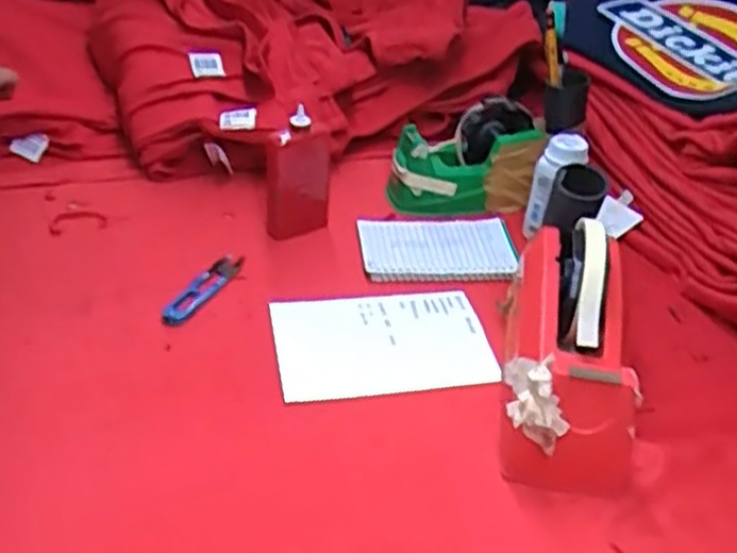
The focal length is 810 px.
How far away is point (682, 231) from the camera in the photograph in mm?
717

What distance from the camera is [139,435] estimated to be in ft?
1.711

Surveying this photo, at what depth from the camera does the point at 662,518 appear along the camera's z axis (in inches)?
20.22

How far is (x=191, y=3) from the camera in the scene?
2.785ft

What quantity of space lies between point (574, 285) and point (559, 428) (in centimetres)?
10.5

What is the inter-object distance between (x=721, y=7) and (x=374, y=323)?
508mm

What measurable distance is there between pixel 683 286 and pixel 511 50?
0.341 meters

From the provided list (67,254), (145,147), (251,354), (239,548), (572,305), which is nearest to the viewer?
(239,548)

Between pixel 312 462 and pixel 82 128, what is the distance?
43.8cm

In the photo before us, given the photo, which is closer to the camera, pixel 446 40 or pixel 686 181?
pixel 686 181

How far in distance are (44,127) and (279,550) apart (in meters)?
0.502

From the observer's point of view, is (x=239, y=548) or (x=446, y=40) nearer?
(x=239, y=548)

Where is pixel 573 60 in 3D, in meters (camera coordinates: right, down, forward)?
(0.189, -0.199, 0.754)

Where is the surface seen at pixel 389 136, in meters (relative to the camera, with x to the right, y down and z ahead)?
(0.023, -0.150, 0.869)

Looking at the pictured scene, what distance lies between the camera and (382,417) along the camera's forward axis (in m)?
0.567

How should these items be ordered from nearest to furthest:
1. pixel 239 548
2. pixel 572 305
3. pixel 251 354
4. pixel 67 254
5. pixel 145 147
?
pixel 239 548 < pixel 572 305 < pixel 251 354 < pixel 67 254 < pixel 145 147

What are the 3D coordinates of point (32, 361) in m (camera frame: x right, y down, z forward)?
(-0.244, 0.061, 0.573)

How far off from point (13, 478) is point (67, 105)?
0.405 m

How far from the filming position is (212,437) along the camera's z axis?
0.524 m

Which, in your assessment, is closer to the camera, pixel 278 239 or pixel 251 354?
pixel 251 354

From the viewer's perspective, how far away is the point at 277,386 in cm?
57.6

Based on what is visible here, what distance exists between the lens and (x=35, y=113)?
75.5 cm

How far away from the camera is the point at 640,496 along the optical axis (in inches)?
20.54
